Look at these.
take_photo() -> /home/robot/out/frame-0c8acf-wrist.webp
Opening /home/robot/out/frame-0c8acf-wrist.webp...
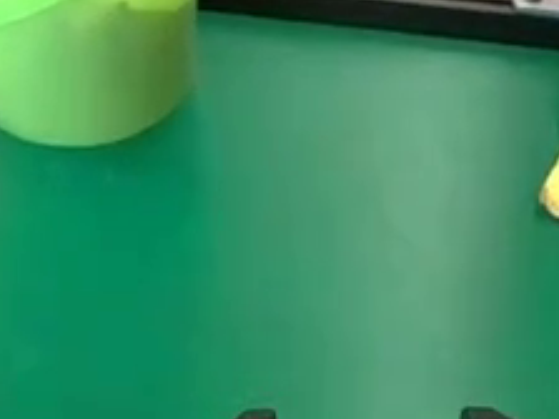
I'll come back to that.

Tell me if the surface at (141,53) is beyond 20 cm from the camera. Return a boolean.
True
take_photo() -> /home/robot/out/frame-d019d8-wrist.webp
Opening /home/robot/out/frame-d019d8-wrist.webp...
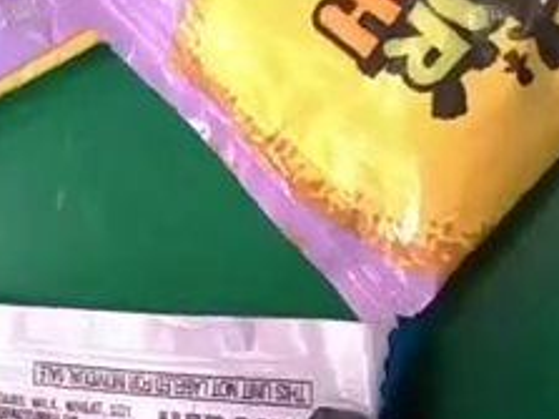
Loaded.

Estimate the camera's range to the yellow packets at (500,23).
Around 10.2 cm.
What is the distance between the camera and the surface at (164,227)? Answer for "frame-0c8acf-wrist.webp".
I'd say 36.4 cm.
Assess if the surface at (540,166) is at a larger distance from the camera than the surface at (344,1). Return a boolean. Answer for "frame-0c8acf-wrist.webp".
False
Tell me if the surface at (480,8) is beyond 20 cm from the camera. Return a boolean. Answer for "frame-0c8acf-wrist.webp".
True
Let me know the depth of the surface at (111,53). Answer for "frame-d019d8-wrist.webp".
About 13.3 cm.
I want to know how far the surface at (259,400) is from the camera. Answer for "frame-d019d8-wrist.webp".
Depth: 11.1 cm.
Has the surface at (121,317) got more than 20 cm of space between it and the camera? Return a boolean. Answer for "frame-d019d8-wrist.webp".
False
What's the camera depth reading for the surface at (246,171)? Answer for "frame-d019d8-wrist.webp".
11.8 cm.
